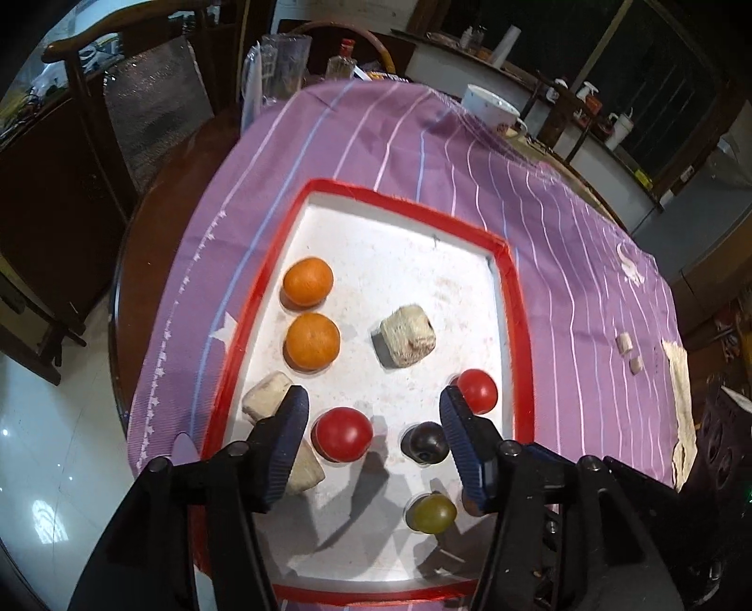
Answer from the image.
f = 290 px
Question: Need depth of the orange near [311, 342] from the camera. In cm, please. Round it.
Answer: 17

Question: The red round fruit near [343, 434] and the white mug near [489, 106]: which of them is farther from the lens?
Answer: white mug

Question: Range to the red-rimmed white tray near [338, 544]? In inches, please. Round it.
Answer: 5

